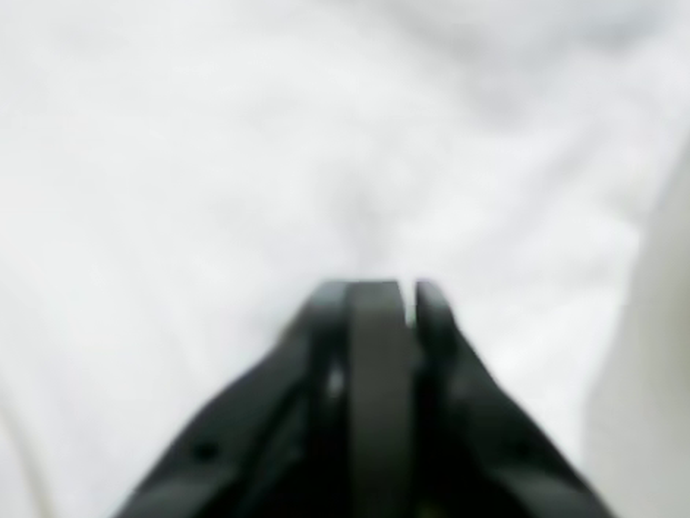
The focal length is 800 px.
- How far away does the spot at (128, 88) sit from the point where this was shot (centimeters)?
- From the viewpoint of this photo, the spot at (128, 88) is 12.9 cm away.
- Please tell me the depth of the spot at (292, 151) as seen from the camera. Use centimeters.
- The depth of the spot at (292, 151) is 13.4 cm.
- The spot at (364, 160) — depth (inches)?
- The spot at (364, 160) appears at a camera distance of 5.4 in.
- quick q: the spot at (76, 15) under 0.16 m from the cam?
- Yes
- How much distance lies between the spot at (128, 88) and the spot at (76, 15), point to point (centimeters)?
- The 3D distance between the spot at (128, 88) and the spot at (76, 15) comes to 1.3 cm.
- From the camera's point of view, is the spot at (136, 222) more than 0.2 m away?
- No
